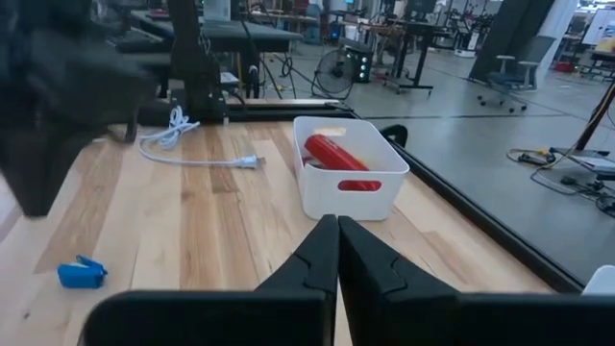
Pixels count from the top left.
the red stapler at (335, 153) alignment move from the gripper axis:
1 in right, 3 in down
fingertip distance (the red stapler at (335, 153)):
15 in
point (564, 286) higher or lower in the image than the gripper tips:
lower
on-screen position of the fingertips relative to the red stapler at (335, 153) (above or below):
below
